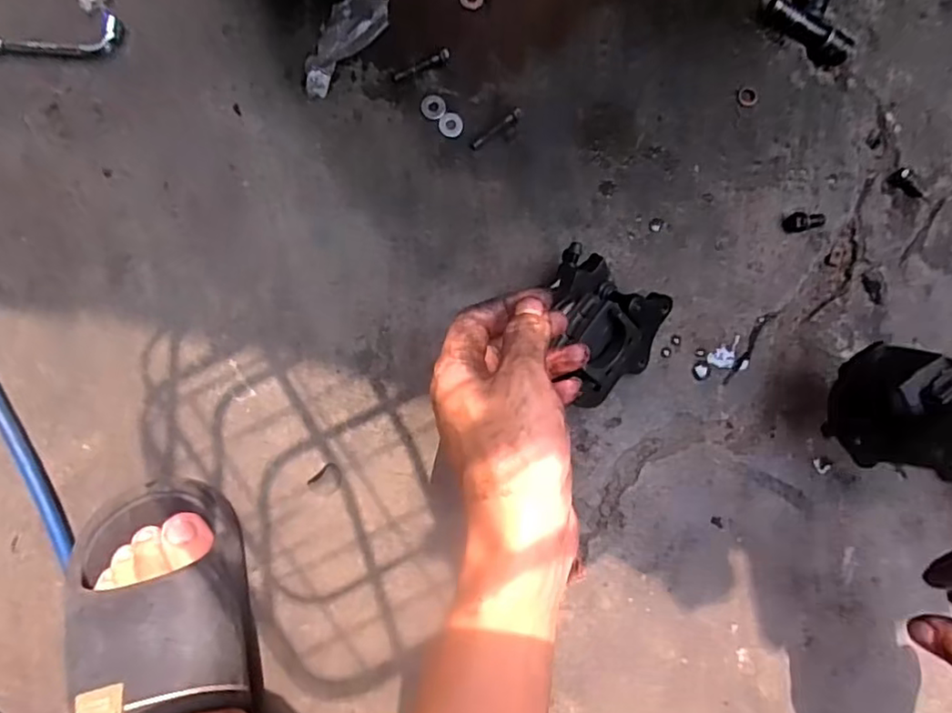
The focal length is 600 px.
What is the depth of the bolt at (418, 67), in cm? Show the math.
Edge pixels: (392, 82), (450, 51)
Actual size ≈ 5.0 cm
Apparent size = √((450 − 392)² + (82 − 51)²) = 66 px
Distance from the camera = focal length × actual size / apparent size = 600 × 5.0 / 66 = 45.5 cm
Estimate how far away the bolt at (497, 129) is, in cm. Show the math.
Edge pixels: (472, 149), (522, 110)
Actual size ≈ 4.8 cm
Apparent size = √((522 − 472)² + (149 − 110)²) = 63 px
Distance from the camera = focal length × actual size / apparent size = 600 × 4.8 / 63 = 45.7 cm
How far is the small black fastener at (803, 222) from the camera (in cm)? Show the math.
Edge pixels: (780, 226), (825, 215)
Actual size ≈ 3.5 cm
Apparent size = √((825 − 780)² + (226 − 215)²) = 46 px
Distance from the camera = focal length × actual size / apparent size = 600 × 3.5 / 46 = 45.7 cm
